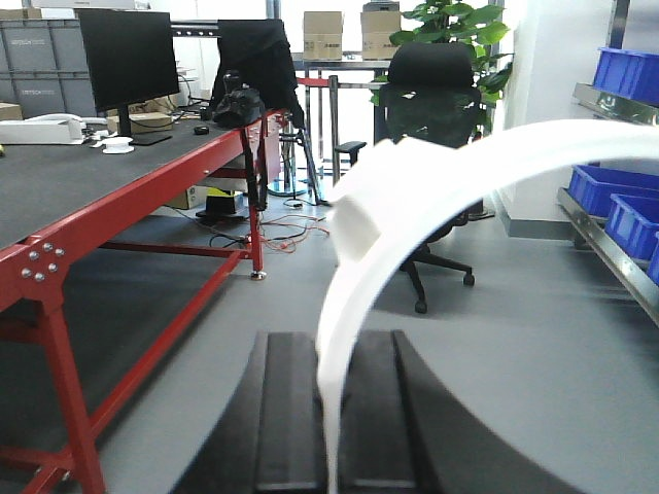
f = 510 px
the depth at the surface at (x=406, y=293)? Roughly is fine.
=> 233 cm
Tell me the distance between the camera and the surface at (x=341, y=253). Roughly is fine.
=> 11 cm
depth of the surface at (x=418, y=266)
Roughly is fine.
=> 256 cm
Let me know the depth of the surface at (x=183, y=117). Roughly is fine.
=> 229 cm
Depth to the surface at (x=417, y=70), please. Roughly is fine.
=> 214 cm
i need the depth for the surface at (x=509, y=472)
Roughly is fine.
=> 6 cm
